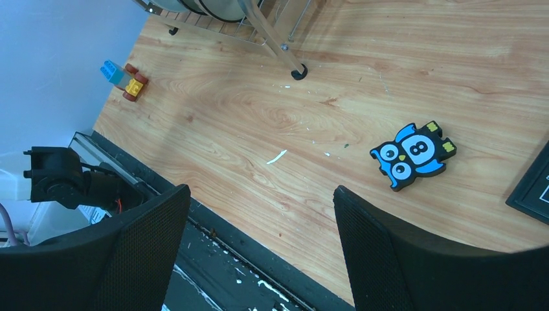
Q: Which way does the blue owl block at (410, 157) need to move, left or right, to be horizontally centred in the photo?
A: left
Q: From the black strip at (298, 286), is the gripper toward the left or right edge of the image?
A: left
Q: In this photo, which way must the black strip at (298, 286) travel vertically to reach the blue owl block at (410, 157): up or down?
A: up
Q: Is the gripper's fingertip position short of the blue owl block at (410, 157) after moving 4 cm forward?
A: yes
